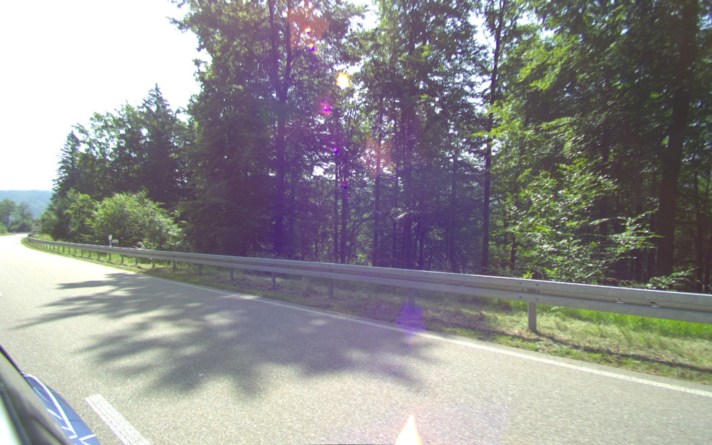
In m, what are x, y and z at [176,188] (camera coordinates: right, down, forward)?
(-30.56, -5.64, 65.06)

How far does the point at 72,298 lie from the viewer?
838cm

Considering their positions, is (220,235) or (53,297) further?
(220,235)

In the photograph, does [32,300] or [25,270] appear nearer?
[32,300]

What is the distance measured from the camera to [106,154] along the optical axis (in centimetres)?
6541

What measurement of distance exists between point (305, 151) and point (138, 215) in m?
16.7

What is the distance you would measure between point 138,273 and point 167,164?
5357 cm

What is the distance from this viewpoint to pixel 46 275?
43.0 feet

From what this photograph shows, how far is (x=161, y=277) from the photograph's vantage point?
39.9ft

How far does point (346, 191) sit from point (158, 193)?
3339cm

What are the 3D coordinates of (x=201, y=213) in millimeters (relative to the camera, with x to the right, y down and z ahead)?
(-11735, -570, 29227)

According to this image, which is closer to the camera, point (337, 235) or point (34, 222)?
point (337, 235)

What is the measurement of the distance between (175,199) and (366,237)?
3152cm

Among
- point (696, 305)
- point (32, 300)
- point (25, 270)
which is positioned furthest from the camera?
point (25, 270)

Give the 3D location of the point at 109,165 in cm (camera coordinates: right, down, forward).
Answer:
(-3895, -880, 5972)

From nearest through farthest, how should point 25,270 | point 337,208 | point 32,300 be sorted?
point 32,300, point 25,270, point 337,208

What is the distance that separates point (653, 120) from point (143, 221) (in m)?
38.0

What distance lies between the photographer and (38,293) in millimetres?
9074

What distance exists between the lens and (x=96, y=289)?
9.67 meters

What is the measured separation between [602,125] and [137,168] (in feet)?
210

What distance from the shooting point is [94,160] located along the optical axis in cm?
6375

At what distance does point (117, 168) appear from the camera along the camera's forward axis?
6845 cm

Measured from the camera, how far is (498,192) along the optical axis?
25.8 m
